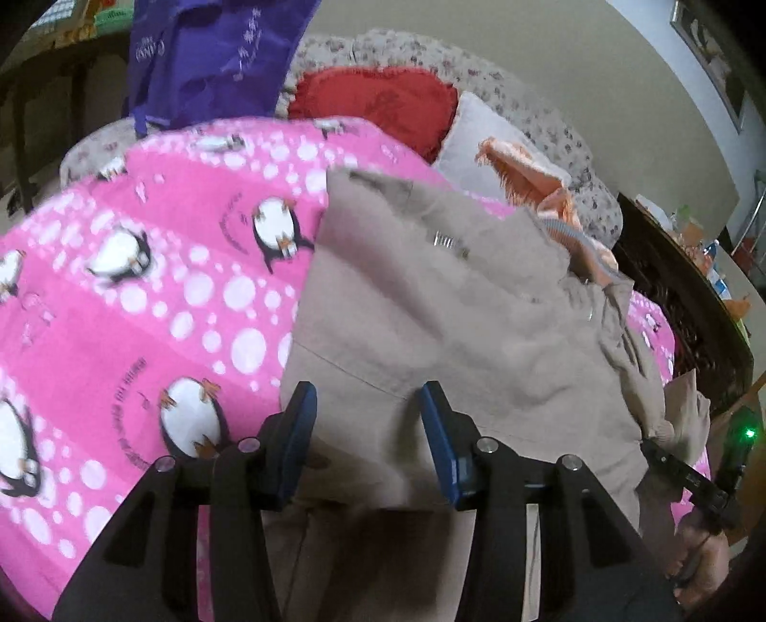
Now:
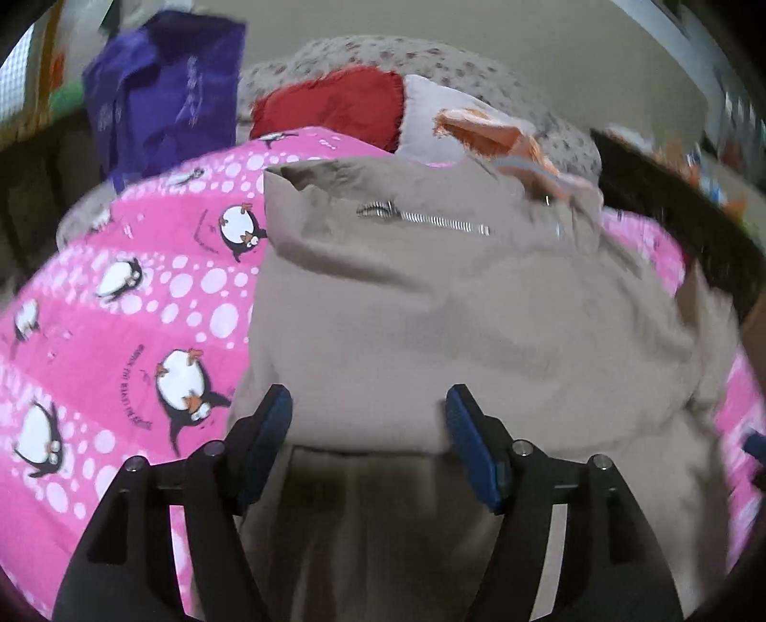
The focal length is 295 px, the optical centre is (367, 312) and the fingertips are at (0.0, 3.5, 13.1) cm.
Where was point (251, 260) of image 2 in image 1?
[285, 275]
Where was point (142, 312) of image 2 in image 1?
[147, 314]
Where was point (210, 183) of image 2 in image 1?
[251, 161]
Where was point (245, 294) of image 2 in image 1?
[276, 322]
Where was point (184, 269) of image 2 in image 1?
[203, 266]
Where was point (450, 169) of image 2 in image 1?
[511, 222]
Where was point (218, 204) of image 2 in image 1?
[257, 190]
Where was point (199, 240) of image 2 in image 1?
[226, 231]
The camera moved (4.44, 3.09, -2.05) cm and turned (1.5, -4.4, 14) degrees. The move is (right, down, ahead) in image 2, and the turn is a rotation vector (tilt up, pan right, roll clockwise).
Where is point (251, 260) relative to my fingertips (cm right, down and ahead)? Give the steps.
Same point in image 1: (285, 275)
Lens distortion: too large to triangulate
Depth ≈ 19.9 cm
Right of the camera ≈ -8.4 cm
Down from the camera ≈ -3.8 cm
From the fingertips = (right, down, depth) − fingertips = (-8.4, -3.8, 19.9) − (0.0, 3.5, 13.1) = (-8.4, -7.3, 6.8) cm
Between the fingers? no
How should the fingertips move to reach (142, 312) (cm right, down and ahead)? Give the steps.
Same point in image 1: (147, 314)
Lens distortion: too large to triangulate
Depth ≈ 15.1 cm
Right of the camera ≈ -14.7 cm
Down from the camera ≈ 0.0 cm
From the fingertips = (right, down, depth) − fingertips = (-14.7, 0.0, 15.1) − (0.0, 3.5, 13.1) = (-14.7, -3.5, 2.0) cm
Between the fingers? no
